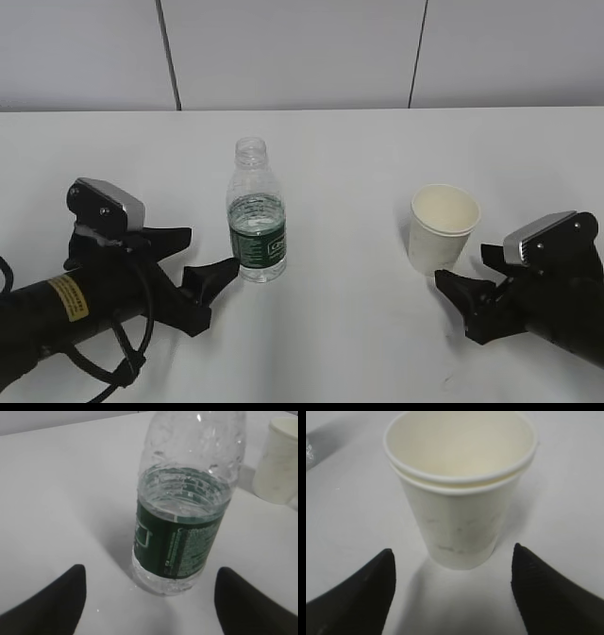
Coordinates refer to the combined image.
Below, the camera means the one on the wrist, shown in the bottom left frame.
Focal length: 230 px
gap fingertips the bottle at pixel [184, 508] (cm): 4
